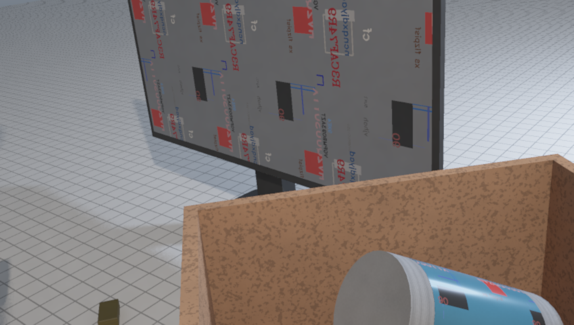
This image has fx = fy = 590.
need distance the block seen at x=109, y=313 to the monitor seen at x=298, y=85
Use millimetres. Number only.
346

Is it the case that the block seen at x=109, y=313 lies farther from the camera than the spot at x=276, y=320?
Yep.

Now find how far the spot at x=390, y=118 is from the spot at x=350, y=122. Use millimetres. Number only.
58

i need the depth for the monitor seen at x=298, y=85
Use millimetres. Number only.
715

